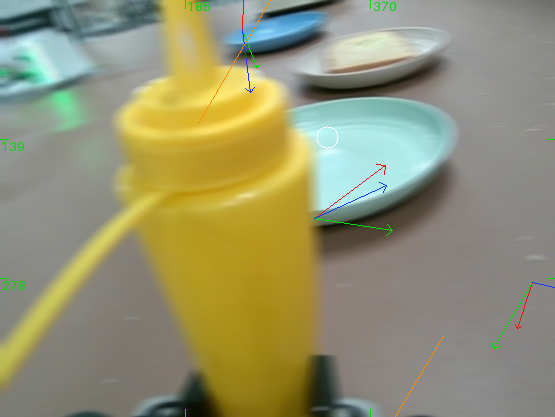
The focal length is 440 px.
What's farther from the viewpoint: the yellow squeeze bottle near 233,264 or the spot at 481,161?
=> The spot at 481,161
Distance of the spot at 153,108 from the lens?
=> 7.9 centimetres
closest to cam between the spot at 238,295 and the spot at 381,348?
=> The spot at 238,295
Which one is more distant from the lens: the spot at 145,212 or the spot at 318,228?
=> The spot at 318,228
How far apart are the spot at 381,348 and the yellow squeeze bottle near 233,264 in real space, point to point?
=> 14.5 centimetres
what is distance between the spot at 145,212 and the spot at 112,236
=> 0.9 centimetres
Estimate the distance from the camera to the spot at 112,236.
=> 8.7 centimetres
